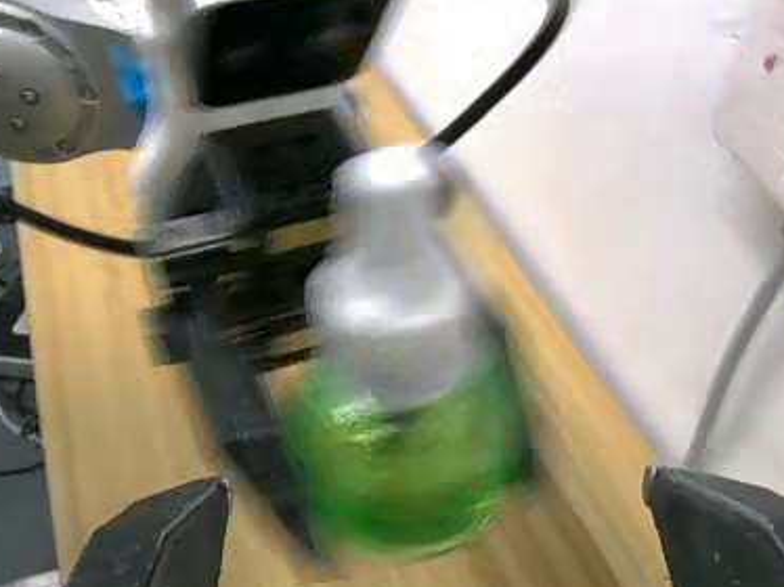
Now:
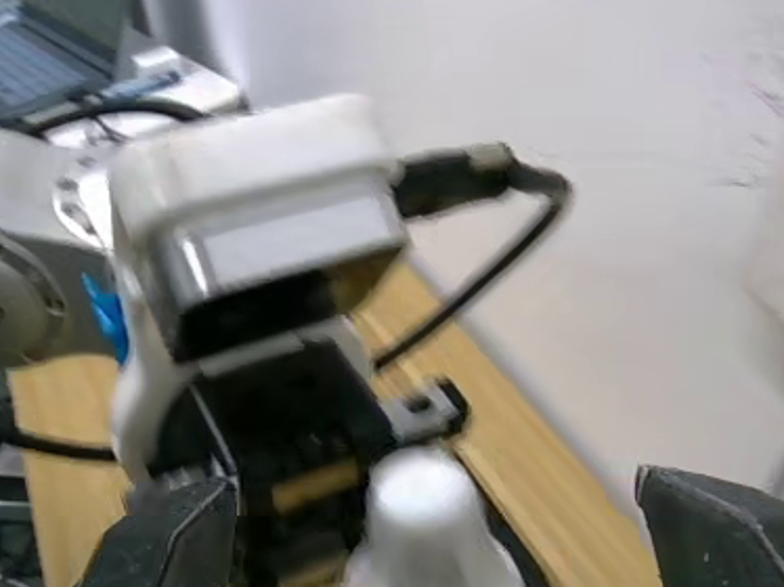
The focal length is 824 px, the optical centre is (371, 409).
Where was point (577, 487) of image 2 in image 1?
[557, 348]
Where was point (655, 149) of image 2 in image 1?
out of view
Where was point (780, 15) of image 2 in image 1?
out of view
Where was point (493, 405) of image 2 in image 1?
[485, 267]
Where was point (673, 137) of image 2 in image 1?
out of view
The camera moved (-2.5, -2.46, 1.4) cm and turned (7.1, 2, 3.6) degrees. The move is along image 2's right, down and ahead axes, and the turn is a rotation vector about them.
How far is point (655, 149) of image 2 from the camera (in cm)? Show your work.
Same point in image 1: out of view, so can't triangulate
Depth by eye ≈ 33.2 cm
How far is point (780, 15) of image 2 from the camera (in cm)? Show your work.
Same point in image 1: out of view, so can't triangulate
Depth by eye ≈ 25.4 cm
